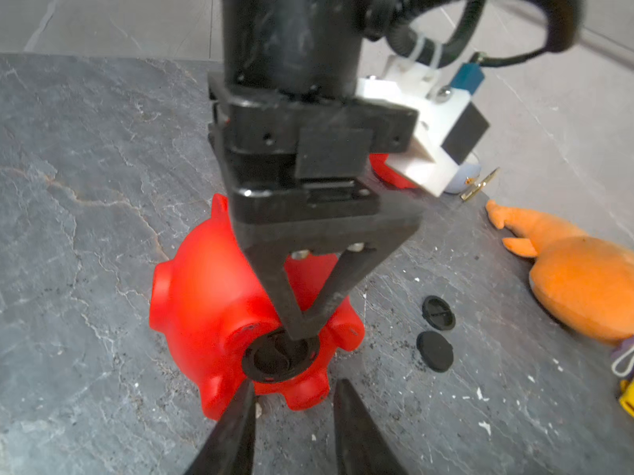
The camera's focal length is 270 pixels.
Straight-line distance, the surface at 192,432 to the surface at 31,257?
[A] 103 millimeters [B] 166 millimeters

[B] 166 millimeters

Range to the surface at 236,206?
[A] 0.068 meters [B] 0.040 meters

[A] 0.068 meters

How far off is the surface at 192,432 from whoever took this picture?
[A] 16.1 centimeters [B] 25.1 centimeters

[A] 16.1 centimeters

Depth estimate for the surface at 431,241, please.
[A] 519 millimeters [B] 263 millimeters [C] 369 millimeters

[C] 369 millimeters

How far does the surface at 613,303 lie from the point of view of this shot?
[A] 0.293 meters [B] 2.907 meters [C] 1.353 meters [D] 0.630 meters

[A] 0.293 meters

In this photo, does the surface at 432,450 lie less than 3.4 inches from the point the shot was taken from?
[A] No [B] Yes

[A] No

